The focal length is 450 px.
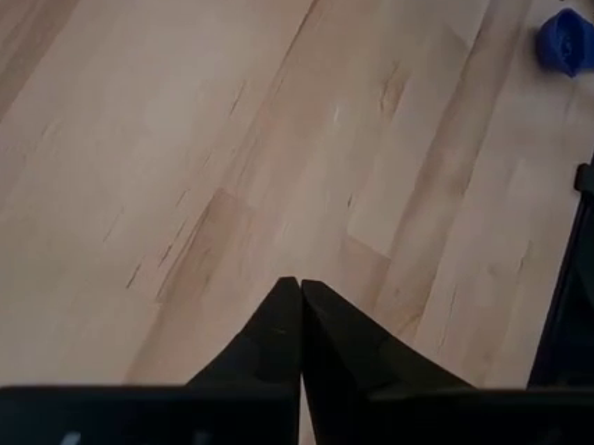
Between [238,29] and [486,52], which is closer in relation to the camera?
[238,29]

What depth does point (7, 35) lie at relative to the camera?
0.202 m

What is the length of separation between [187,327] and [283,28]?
191 mm

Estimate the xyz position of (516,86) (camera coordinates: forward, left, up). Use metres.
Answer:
(0.410, -0.193, 0.119)

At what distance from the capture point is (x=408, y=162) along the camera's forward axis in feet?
1.113

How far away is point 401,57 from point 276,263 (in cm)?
18.1

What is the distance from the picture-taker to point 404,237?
1.103 ft

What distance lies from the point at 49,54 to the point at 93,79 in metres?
0.023

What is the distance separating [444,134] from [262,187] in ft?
0.552

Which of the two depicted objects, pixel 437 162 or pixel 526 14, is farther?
pixel 526 14

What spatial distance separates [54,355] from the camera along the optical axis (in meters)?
0.212

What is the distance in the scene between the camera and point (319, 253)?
0.296 meters

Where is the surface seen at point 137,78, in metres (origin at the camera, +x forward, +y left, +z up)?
(0.234, 0.086, 0.077)

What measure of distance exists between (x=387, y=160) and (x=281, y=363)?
0.917ft

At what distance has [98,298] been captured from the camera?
223mm

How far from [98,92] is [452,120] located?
266 mm

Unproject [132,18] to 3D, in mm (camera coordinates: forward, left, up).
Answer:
(233, 88, 109)

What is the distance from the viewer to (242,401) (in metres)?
0.034

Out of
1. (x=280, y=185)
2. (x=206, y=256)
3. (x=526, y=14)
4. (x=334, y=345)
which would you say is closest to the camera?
(x=334, y=345)

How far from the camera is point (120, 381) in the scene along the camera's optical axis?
0.748ft

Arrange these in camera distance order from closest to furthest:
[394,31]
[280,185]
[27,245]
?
[27,245]
[280,185]
[394,31]

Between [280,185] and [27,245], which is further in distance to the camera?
[280,185]

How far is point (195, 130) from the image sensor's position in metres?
0.251
